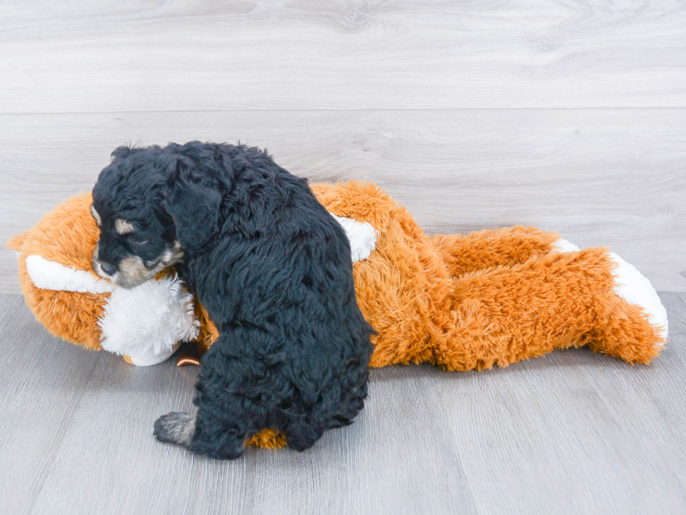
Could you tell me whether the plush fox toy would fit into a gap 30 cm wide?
Yes.

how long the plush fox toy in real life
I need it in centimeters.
67.1 cm.

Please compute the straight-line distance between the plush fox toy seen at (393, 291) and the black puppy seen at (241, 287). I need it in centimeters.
19.9 cm.

